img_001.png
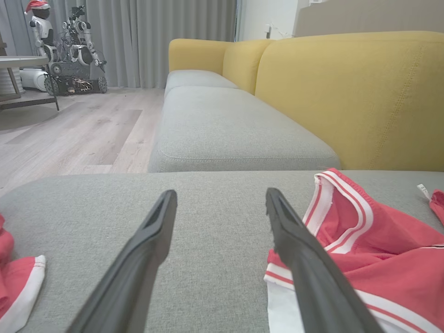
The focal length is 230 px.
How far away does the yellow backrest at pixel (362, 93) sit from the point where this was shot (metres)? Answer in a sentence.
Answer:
The camera is 0.655 metres from the yellow backrest at pixel (362, 93).
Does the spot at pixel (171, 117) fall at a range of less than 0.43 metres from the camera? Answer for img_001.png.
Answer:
Nope
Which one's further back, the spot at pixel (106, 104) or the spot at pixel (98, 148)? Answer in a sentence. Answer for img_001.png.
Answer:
That's the spot at pixel (106, 104).
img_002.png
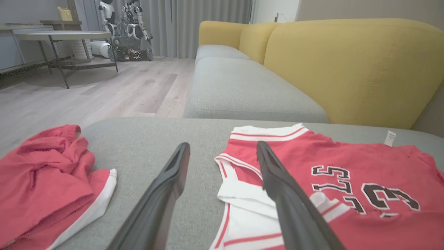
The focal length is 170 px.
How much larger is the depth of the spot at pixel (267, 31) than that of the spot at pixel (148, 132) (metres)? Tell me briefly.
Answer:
by 1.129 metres
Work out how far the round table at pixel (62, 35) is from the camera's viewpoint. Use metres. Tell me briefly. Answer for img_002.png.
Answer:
Depth: 1.368 metres.
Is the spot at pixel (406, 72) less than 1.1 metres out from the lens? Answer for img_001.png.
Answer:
Yep
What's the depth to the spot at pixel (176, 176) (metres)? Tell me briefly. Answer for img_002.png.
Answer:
Roughly 0.079 metres from the viewpoint.
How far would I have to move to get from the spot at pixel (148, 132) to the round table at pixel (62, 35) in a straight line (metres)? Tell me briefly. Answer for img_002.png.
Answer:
Estimated: 1.777 metres.
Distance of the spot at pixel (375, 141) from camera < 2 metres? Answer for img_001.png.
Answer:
Yep
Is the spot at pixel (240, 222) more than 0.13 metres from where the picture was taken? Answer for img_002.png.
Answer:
Yep
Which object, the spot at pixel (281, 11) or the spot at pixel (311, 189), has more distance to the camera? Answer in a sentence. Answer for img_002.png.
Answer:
The spot at pixel (281, 11) is more distant.
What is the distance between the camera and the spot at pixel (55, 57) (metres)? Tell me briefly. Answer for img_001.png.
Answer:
About 2.810 metres from the camera.
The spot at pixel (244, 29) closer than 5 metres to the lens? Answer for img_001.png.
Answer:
Yep
